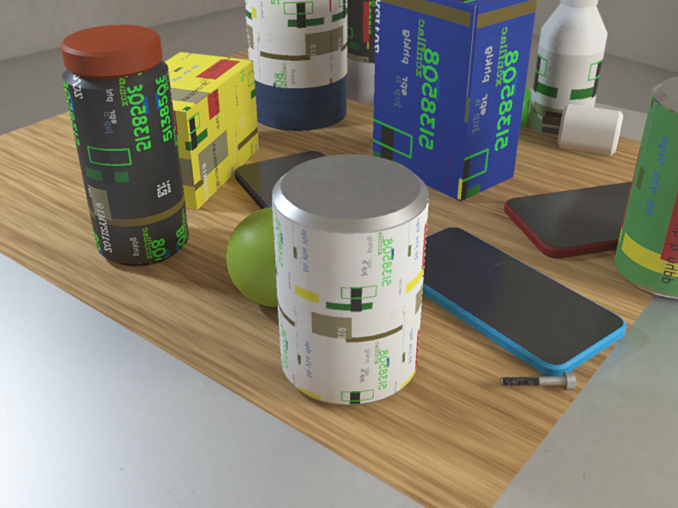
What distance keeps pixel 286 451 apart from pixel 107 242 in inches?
7.93

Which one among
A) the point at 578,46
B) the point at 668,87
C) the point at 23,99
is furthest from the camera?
the point at 23,99

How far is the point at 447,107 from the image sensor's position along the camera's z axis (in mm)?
553

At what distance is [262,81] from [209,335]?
12.02 inches

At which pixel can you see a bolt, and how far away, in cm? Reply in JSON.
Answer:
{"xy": [542, 381], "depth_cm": 40.2}

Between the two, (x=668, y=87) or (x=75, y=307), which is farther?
(x=75, y=307)

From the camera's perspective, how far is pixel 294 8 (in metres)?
0.63

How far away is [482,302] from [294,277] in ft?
0.47

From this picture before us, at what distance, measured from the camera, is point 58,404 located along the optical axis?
0.40 m

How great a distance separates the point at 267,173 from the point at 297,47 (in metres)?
0.12

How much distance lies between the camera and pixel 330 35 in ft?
2.15

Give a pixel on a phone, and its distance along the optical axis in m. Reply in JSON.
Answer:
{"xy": [515, 303], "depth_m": 0.456}

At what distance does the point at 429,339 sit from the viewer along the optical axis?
0.44m

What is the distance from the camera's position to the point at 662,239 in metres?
0.45

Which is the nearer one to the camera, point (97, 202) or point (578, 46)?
point (97, 202)

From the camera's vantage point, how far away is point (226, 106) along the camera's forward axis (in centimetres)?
58.4

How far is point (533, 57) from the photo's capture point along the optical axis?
3576mm

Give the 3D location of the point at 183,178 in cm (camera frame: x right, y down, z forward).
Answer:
(-11.2, -5.4, 55.7)

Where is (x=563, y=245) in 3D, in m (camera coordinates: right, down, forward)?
(0.148, -0.005, 0.510)
